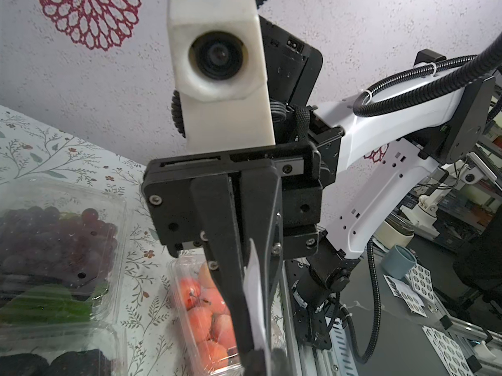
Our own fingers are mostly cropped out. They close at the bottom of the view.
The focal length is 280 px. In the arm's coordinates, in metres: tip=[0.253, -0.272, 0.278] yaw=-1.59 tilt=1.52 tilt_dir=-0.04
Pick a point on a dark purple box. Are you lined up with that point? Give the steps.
Dark purple box: at (43, 244)
Spot straight below the gripper: below the image
Offset right in the image: about -0.193 m
Offset up in the image: about 0.188 m
Image right, in the arm's axes = (cos(yaw), sin(yaw)) = (cos(-1.59), sin(-1.59)) = (-0.019, -1.000)
Image up, in the arm's axes = (-sin(yaw), cos(yaw)) = (1.000, -0.019)
Move = offset right * image right + offset up * image up = -0.193 * (-0.019, -1.000) + 0.188 * (1.000, -0.019) = (0.192, 0.189) m
Goal = tip + move = (0.253, -0.272) + (0.192, 0.189) = (0.445, -0.083) m
Length of the move = sqrt(0.192^2 + 0.189^2) = 0.269 m
Lined up (within 0.02 m)? 0.269 >= 0.02, so no
